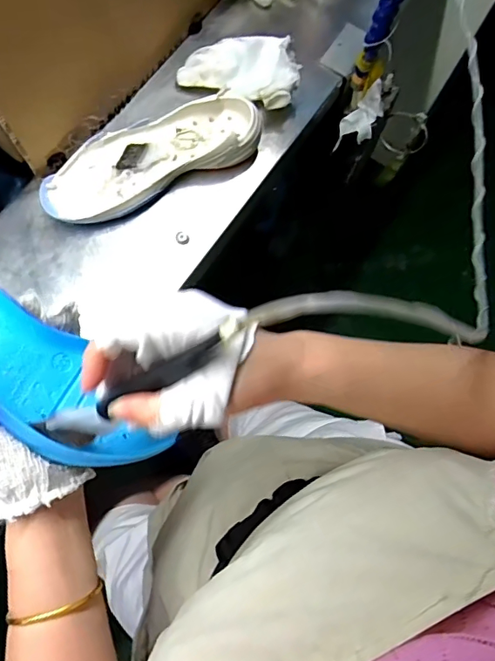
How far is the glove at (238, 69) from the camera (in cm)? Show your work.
Edge pixels: (176, 72), (300, 72)
Actual span ≈ 16.8 cm
Span in pixels = 300 − 176 = 124 px
Focal length ≈ 490 px
Distance from the camera = focal length × actual span ÷ span in pixels = 490 × 16.8 ÷ 124 = 66.4 cm
